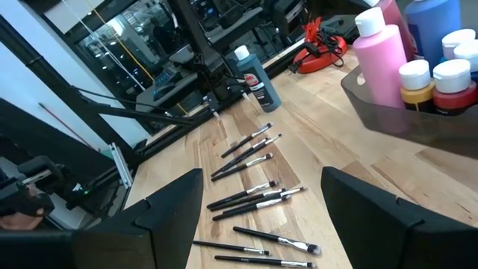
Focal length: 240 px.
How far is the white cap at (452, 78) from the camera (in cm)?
23.3
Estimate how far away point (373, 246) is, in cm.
7.1
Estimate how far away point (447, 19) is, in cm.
26.9
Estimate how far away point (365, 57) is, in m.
0.282
